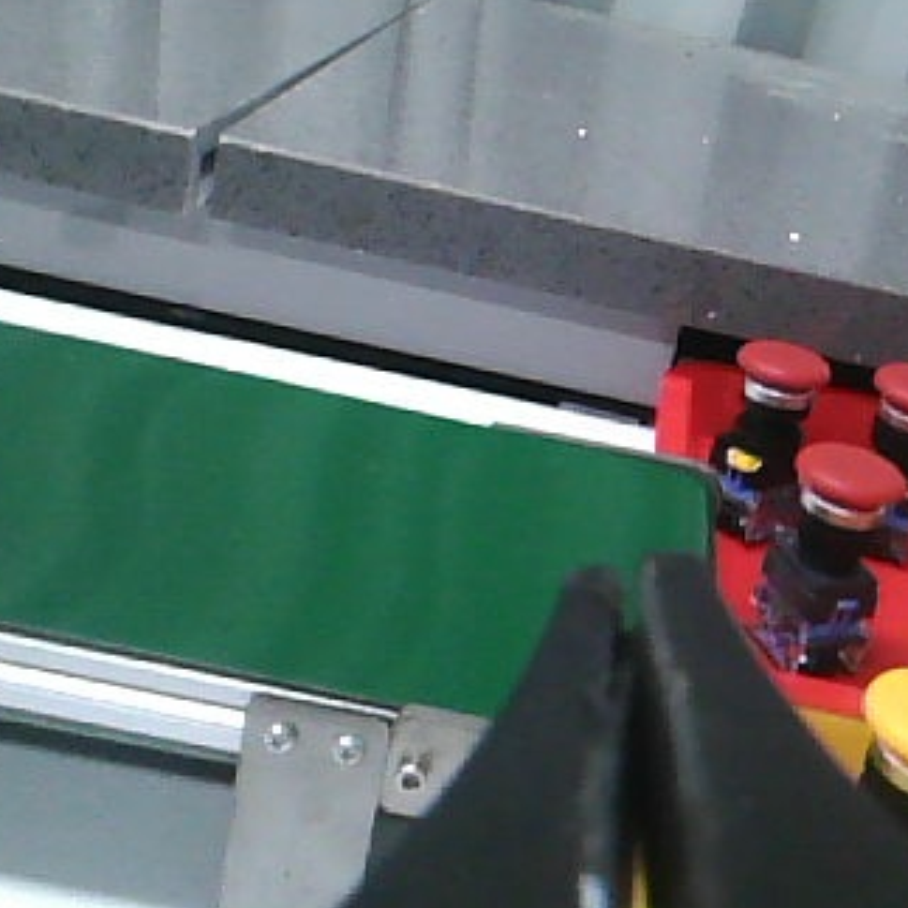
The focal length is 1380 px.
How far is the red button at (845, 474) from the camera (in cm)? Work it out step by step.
Actual size ~ 3.5 cm
Endpoints: (803, 453), (896, 499)
Apparent size = sqrt((896 - 803)**2 + (499 - 453)**2) = 104 px
Depth = focal length * actual size / apparent size = 1380 * 3.5 / 104 = 46.4 cm
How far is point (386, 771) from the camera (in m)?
0.32
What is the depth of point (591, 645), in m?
0.10
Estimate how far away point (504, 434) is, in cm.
45.6
